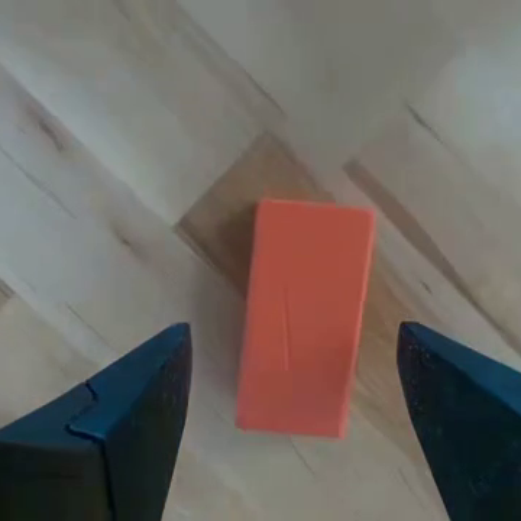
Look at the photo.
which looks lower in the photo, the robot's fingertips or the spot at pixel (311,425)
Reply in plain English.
In the photo, the spot at pixel (311,425) appears lower than the robot's fingertips.
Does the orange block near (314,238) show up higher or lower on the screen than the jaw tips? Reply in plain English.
The orange block near (314,238) is higher in the camera image.
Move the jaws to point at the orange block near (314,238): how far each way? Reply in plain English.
0.004 metres to the right and 0.021 metres up, then it's aligned.
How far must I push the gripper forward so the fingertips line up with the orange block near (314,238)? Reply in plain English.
Around 0.015 metres to go.
